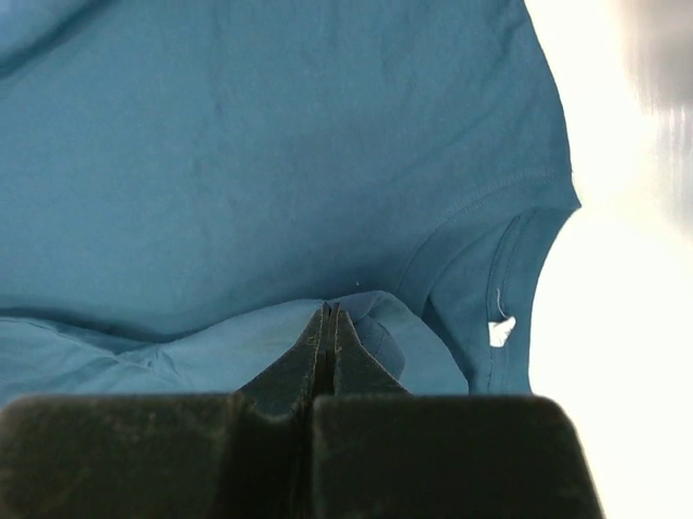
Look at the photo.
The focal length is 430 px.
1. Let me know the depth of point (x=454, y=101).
23.7 cm
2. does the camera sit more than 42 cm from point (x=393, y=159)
no
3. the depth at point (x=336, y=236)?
27.5 cm
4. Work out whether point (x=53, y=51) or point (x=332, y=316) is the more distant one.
point (x=53, y=51)
